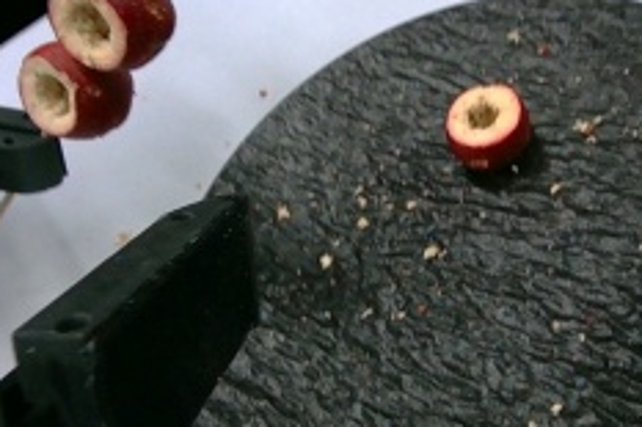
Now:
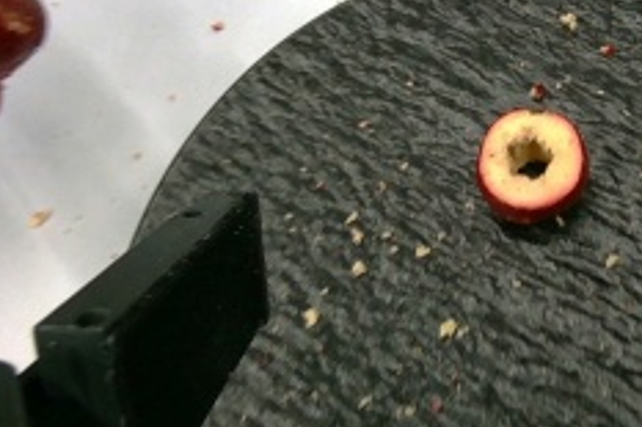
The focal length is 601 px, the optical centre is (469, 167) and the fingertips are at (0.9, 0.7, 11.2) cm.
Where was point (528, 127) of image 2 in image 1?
[481, 96]
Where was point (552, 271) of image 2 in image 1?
[509, 203]
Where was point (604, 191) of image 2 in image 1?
[548, 144]
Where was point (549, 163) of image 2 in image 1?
[497, 117]
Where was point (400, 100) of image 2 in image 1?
[394, 107]
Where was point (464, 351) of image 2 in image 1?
[442, 269]
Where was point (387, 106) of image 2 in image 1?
[383, 112]
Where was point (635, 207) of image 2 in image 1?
[571, 151]
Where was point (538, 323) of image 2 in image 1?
[498, 243]
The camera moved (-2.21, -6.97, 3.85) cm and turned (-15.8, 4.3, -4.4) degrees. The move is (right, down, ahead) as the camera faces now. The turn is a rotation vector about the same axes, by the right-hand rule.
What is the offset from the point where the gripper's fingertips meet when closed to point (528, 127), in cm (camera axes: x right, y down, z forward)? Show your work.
In image 1: (481, 96)
Lens distortion: small
With the camera's turn undone = (481, 96) rotated by (15.8, -4.3, 4.4) degrees = (447, -83)
Parallax in y = -83 − 127 = -210 px
Pixels from centre = -83 − 167 = -250 px
Depth = (focal length × move down − pixels from centre × move ahead) ÷ parallax = (601 × (-6.97) − (-250) × 3.85) ÷ (-210) = (-4188.97 − (-962.5)) ÷ (-210) = -3226.47 ÷ (-210) = 15.4 cm
Right of the camera = (x − centre x) × depth ÷ focal length = (528 − 469) × 15.4 ÷ 601 = 1.5 cm
Down from the camera = (y − centre y) × depth ÷ focal length = (127 − 167) × 15.4 ÷ 601 = -1.0 cm
From the fingertips = (right, down, depth) − fingertips = (1.5, -1.0, 15.4) − (0.9, 0.7, 11.2) = (0.6, -1.7, 4.2) cm
Between the fingers? no
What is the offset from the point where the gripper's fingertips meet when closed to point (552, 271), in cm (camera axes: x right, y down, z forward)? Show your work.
In image 1: (509, 203)
Lens distortion: small
With the camera's turn undone = (509, 203) rotated by (15.8, -4.3, 4.4) degrees = (468, 37)
Parallax in y = 37 − 271 = -234 px
Pixels from centre = 37 − 167 = -130 px
Depth = (focal length × move down − pixels from centre × move ahead) ÷ parallax = (601 × (-6.97) − (-130) × 3.85) ÷ (-234) = (-4188.97 − (-500.5)) ÷ (-234) = -3688.47 ÷ (-234) = 15.8 cm
Right of the camera = (x − centre x) × depth ÷ focal length = (552 − 469) × 15.8 ÷ 601 = 2.2 cm
Down from the camera = (y − centre y) × depth ÷ focal length = (271 − 167) × 15.8 ÷ 601 = 2.7 cm
From the fingertips = (right, down, depth) − fingertips = (2.2, 2.7, 15.8) − (0.9, 0.7, 11.2) = (1.3, 2.0, 4.6) cm
Between the fingers? no
